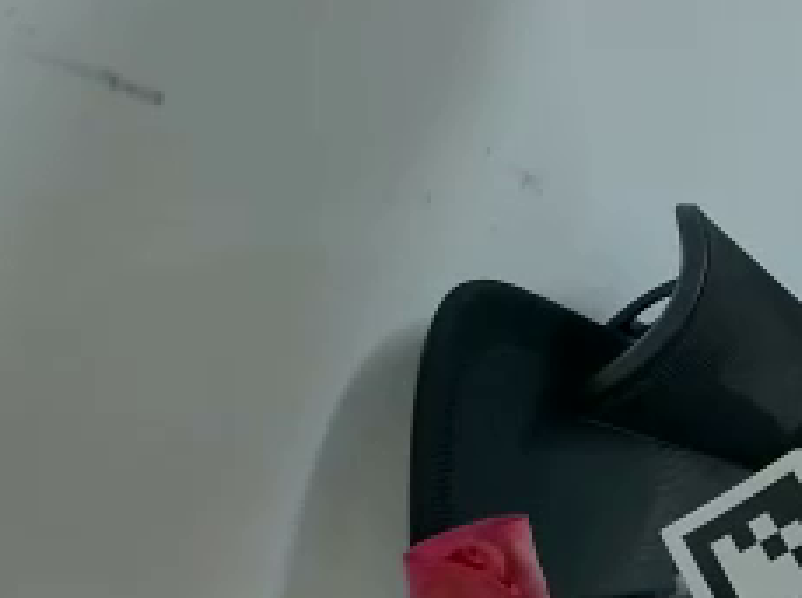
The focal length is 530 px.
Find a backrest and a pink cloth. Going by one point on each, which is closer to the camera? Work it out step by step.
Backrest: at (740, 379), depth: about 40.4 cm
Pink cloth: at (481, 564), depth: about 25.8 cm
Comparison: 25.8 < 40.4
Closer to the camera: pink cloth
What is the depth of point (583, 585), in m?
0.38
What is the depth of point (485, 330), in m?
0.33
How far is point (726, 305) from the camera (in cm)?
37.2
